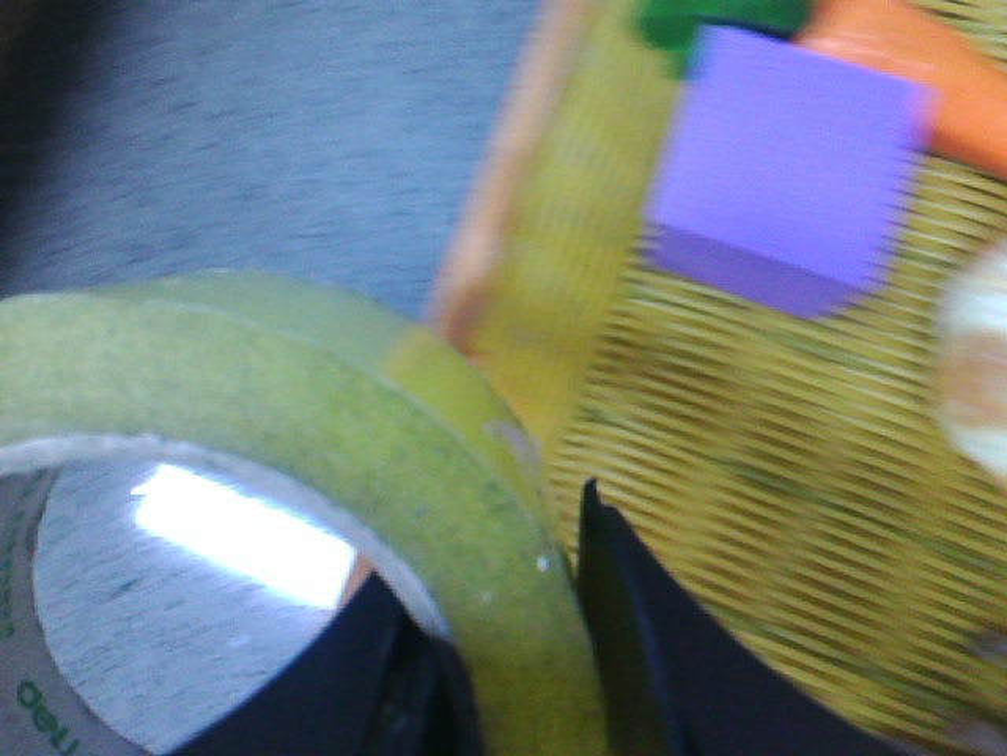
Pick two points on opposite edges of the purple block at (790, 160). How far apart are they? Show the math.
Real size ≈ 7.6 cm
Edge pixels: (748, 298), (822, 57)
Size in pixels = √((822 − 748)² + (298 − 57)²) = 252 px
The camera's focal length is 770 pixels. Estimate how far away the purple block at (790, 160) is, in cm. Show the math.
Depth = focal length × real size ÷ size in pixels = 770 × 7.6 ÷ 252 = 23.2 cm
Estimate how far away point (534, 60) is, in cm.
23.3
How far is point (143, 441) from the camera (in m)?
0.080
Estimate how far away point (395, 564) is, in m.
0.084
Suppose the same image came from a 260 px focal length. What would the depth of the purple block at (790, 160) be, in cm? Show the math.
Depth = focal length × real size ÷ size in pixels = 260 × 7.6 ÷ 252 = 7.8 cm
